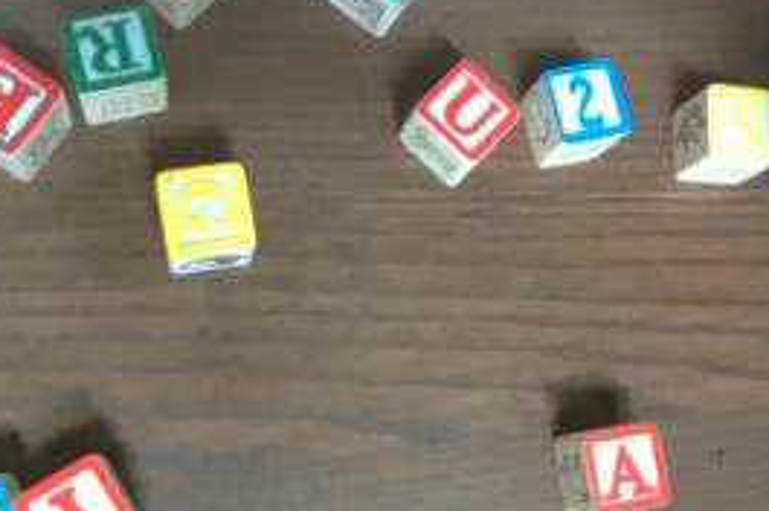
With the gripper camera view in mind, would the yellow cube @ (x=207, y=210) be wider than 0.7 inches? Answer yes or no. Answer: yes
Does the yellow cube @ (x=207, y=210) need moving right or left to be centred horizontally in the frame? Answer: right
